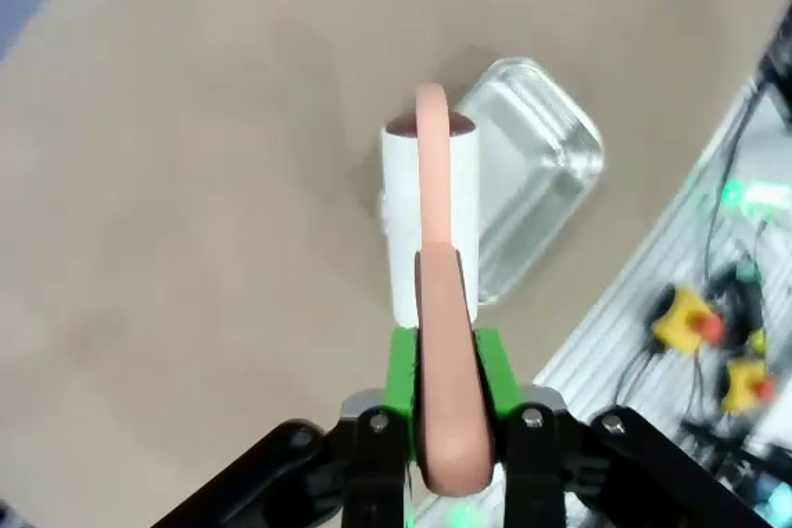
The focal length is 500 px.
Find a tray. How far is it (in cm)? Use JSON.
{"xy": [541, 143], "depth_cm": 45.7}
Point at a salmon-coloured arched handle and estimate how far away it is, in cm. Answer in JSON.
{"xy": [454, 431], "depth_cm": 11.2}
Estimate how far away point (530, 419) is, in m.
0.11
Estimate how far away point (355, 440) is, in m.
0.10
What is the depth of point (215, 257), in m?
0.39
